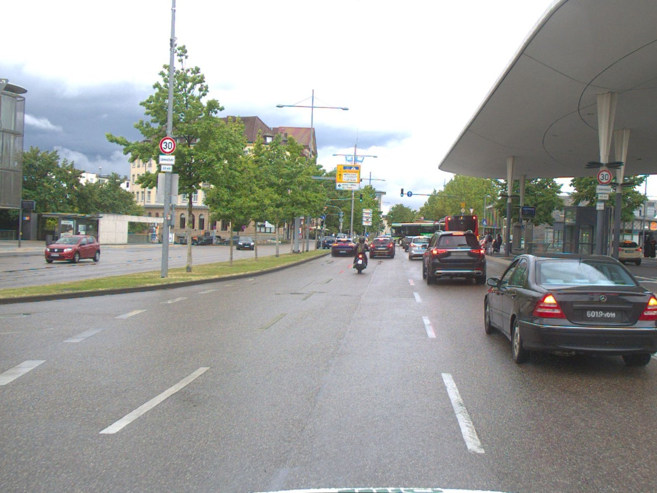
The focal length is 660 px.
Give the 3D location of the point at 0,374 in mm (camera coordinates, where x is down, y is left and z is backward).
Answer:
(1401, 3780, -7821)

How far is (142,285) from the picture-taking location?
20.6m

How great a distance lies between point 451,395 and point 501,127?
3278 centimetres

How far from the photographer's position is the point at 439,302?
1694cm

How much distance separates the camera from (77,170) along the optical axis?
251ft

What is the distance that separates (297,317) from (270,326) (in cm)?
169

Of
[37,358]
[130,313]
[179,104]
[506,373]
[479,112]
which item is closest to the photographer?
[506,373]

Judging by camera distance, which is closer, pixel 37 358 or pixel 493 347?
pixel 37 358

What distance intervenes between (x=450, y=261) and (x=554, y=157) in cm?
2877

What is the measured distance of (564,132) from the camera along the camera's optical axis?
3657cm

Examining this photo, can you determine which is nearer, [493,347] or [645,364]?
[645,364]

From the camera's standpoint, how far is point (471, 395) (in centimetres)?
690

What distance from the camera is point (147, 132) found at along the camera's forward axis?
85.0ft

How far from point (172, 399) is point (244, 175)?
26.1 m

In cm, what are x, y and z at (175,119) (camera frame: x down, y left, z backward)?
(-460, 580, -2542)

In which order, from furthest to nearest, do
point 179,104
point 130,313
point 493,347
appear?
1. point 179,104
2. point 130,313
3. point 493,347

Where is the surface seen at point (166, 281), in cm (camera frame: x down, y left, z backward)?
(112, 540, -2232)

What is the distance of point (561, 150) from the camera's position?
4328 cm

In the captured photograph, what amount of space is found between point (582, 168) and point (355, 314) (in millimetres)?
44091

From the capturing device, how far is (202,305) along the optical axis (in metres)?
16.0

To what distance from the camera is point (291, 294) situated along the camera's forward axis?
62.1ft

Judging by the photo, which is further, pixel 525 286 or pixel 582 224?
pixel 582 224

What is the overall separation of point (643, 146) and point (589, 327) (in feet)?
122
